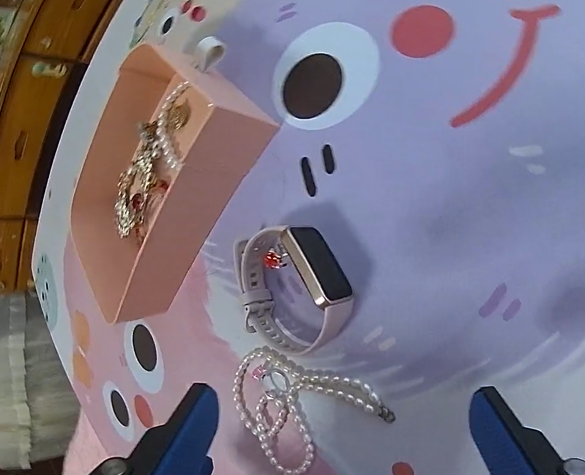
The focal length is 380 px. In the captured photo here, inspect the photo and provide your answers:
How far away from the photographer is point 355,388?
0.184 meters

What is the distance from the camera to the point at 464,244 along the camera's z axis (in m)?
0.154

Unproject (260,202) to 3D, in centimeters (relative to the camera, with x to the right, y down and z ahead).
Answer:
(-1.8, -2.1, 22.2)

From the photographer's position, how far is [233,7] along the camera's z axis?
245 millimetres

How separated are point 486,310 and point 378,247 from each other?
0.194ft

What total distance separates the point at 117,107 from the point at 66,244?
0.231 metres

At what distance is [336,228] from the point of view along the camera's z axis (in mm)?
192

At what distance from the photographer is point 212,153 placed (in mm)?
198

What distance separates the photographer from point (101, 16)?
0.721 metres

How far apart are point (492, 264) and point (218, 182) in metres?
0.152

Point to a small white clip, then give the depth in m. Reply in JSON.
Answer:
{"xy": [209, 53], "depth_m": 0.213}

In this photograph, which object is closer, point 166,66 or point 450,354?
point 450,354

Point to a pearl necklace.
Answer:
(290, 413)

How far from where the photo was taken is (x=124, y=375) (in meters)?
0.331

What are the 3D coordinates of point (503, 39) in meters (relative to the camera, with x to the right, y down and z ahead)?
(0.093, -0.098, 0.141)

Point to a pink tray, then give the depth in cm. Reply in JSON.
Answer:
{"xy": [180, 217], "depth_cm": 21.9}

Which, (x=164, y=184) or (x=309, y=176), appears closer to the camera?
(x=309, y=176)

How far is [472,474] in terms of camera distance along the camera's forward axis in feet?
0.478

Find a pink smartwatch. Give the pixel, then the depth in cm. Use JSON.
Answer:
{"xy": [307, 284], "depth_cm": 17.1}

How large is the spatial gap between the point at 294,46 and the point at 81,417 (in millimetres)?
973

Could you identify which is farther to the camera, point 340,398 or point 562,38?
point 340,398
